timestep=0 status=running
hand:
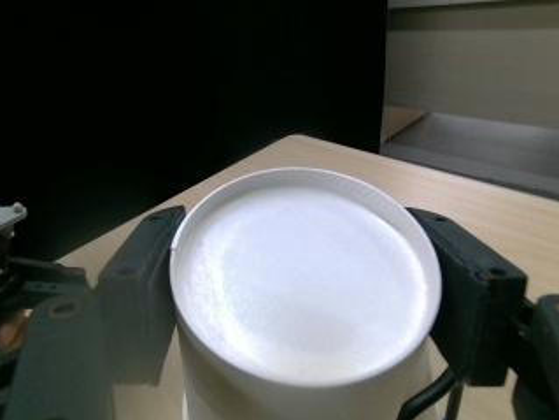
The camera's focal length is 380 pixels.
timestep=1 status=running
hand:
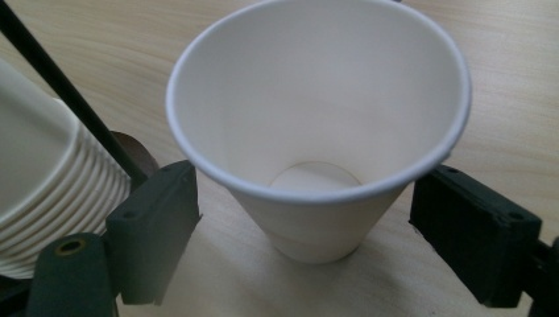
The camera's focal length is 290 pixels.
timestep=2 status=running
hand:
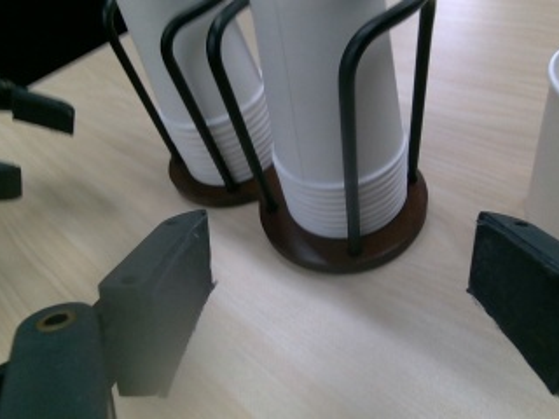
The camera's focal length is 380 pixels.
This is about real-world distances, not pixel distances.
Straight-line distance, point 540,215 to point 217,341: 19 cm.
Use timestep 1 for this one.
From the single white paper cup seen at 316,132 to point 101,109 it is 17 cm.
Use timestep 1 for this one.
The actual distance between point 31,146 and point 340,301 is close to 14 cm.
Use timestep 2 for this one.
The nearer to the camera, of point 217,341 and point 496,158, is point 217,341.
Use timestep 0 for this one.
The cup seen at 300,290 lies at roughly 8 cm from the camera.
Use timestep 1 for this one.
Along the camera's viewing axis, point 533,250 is 6 cm out.
